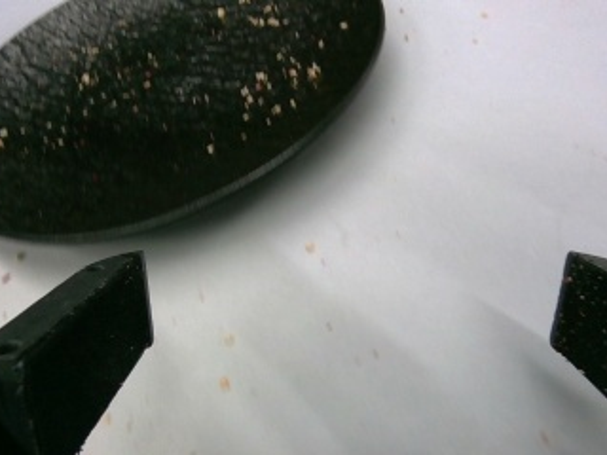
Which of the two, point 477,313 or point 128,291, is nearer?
point 128,291

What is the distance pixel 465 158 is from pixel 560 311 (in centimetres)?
7.8

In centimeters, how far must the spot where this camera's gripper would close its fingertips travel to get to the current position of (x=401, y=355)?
3.2

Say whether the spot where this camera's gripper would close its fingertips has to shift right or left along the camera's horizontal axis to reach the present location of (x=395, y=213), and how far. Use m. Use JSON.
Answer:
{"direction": "right", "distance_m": 0.020}

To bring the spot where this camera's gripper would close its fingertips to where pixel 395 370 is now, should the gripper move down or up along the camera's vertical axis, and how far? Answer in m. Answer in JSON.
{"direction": "down", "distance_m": 0.031}

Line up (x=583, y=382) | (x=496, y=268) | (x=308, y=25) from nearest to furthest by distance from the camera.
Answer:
(x=583, y=382)
(x=496, y=268)
(x=308, y=25)

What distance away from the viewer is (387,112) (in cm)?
16.9

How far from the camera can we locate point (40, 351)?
0.059 metres

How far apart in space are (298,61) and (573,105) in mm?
110

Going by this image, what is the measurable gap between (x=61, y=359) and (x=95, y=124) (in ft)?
0.517

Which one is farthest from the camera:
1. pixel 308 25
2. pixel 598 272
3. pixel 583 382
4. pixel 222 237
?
pixel 308 25

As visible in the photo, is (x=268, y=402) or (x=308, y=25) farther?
(x=308, y=25)

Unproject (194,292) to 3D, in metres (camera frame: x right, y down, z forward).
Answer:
(-0.037, 0.022, 0.140)

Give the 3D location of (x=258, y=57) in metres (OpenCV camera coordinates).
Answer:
(-0.021, -0.080, 0.193)

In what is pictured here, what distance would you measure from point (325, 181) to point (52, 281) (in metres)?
0.110

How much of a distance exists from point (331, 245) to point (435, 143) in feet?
0.190

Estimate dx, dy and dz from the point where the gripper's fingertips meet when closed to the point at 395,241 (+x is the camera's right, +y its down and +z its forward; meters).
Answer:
(0.019, -0.004, 0.022)

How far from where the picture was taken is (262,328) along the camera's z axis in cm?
12.7

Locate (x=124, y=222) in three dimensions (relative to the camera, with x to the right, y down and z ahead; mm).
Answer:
(-58, -2, 133)

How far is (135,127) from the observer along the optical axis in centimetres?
18.4

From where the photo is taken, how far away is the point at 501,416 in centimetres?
10.1

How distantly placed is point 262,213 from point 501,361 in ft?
0.299

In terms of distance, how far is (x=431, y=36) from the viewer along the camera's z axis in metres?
0.191

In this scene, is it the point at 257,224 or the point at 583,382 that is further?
the point at 257,224

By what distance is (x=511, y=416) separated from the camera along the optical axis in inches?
3.94

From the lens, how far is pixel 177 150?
166 mm

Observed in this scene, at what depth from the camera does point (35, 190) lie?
0.163 meters
